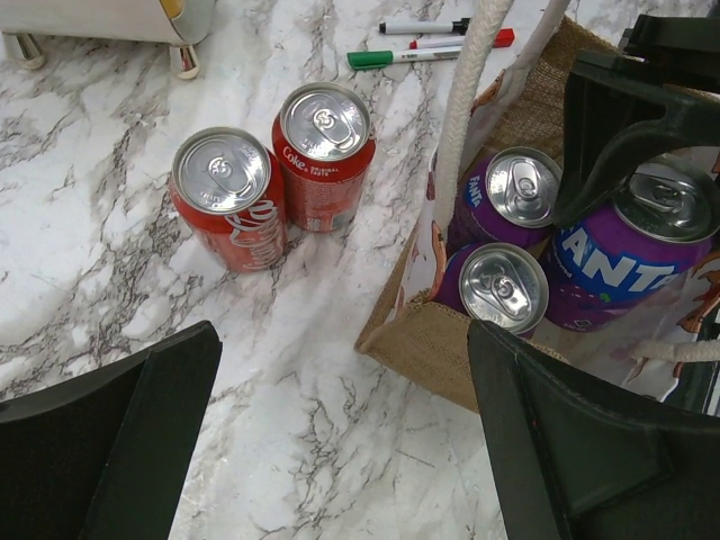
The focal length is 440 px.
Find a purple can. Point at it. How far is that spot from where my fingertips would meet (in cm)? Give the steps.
Where the fingertips would meet: pixel (342, 330), depth ~ 14.9 cm
Purple can: pixel (503, 205), depth ~ 26.4 cm
Ahead = object depth - fingertip depth = 26.4 - 14.9 = 11.5 cm
Right of the fingertips ~ 9.1 cm
Down from the fingertips ~ -6.1 cm
Total distance = sqrt(ahead**2 + right**2 + down**2) = sqrt(11.5**2 + 9.1**2 + (-6.1)**2) = 15.9 cm
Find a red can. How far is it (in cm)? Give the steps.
Pixel: (323, 143)
Edge pixels: (281, 166), (374, 146)
Apparent size = sqrt((374 - 281)**2 + (166 - 146)**2) = 95 px
Real size ~ 5.8 cm
Depth = focal length * real size / apparent size = 440 * 5.8 / 95 = 26.9 cm
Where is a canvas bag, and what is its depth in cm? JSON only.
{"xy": [413, 334], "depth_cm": 24.6}
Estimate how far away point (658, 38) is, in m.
0.174
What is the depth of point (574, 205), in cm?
21.8
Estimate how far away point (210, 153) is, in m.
0.246
